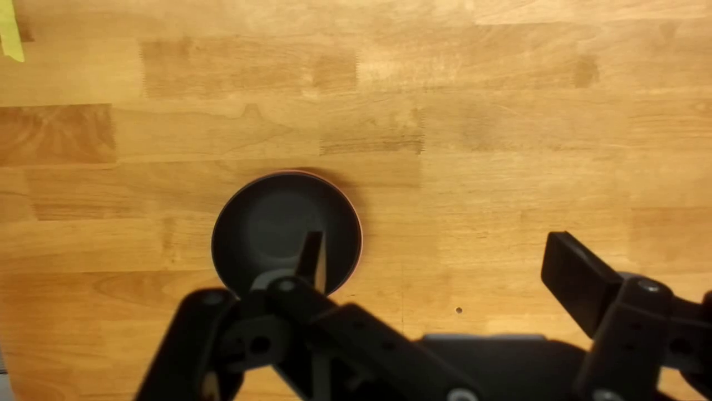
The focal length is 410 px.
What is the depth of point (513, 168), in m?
0.530
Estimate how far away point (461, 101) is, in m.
0.512
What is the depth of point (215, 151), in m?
0.538
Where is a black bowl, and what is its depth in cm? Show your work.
Position in the image: (290, 204)
Opposite edges: (212, 235), (361, 230)
Apparent span = √((361 − 212)² + (235 − 230)²) = 149 px
Actual span ≈ 18.8 cm
Depth = focal length × actual span ÷ apparent span = 410 × 18.8 ÷ 149 = 51.7 cm
